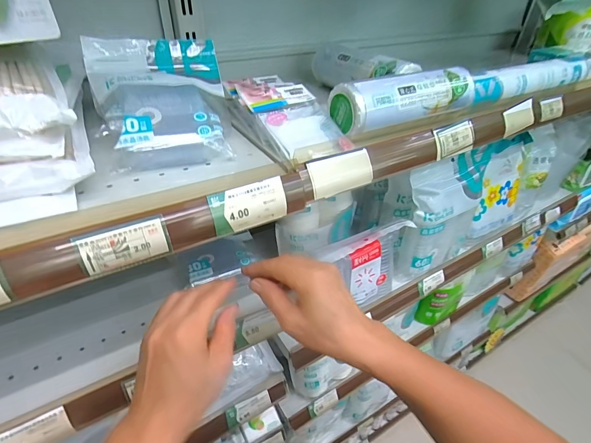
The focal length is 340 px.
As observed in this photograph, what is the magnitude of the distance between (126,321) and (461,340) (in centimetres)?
108.1

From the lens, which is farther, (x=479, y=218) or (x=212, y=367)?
(x=479, y=218)

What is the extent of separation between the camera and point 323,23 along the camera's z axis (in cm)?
54.3

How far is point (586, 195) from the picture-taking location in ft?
3.03

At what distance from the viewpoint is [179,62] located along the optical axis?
387 mm

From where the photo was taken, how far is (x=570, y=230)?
3.296 ft

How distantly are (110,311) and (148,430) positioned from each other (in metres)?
0.22

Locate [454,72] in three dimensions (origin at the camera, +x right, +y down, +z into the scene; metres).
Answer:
(0.187, -0.175, 0.398)

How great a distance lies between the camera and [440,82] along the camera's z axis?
385 mm

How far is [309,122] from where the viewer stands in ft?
1.21

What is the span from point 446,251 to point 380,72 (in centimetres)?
37.7

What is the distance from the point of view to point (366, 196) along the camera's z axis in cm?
68.2

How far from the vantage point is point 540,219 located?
2.615ft

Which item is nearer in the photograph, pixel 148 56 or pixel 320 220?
pixel 148 56

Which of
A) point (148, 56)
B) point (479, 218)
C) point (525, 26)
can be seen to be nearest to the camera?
point (148, 56)

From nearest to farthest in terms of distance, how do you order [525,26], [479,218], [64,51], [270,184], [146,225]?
[146,225], [270,184], [64,51], [479,218], [525,26]

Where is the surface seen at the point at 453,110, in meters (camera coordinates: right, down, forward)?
(0.196, -0.137, 0.420)

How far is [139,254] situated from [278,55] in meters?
0.43

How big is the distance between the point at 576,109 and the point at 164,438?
93.0cm

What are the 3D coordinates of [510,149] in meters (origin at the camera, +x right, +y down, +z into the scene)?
(0.418, -0.141, 0.658)

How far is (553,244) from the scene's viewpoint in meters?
1.03

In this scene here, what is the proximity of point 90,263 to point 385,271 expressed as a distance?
1.461 ft

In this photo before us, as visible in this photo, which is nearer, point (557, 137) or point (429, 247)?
point (429, 247)
